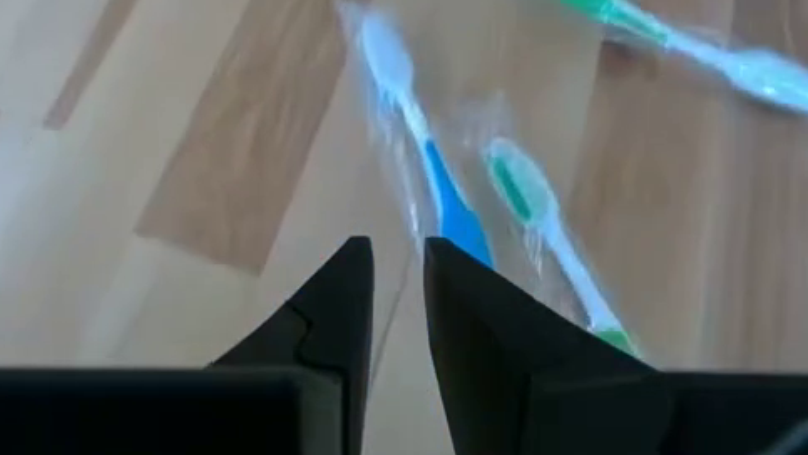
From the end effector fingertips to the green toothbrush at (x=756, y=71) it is 16 centimetres.
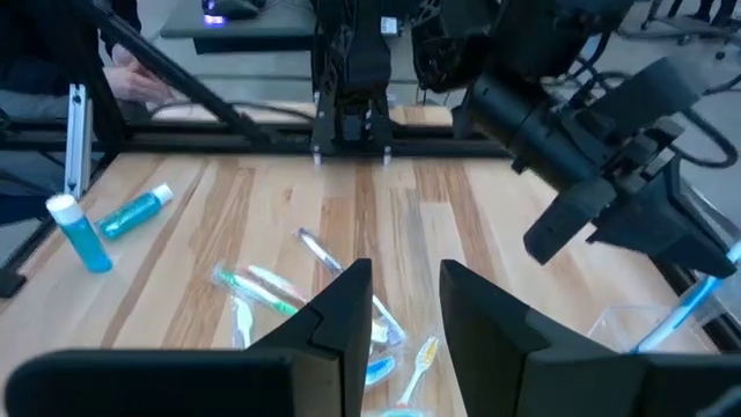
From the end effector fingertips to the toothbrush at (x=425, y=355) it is 27 centimetres.
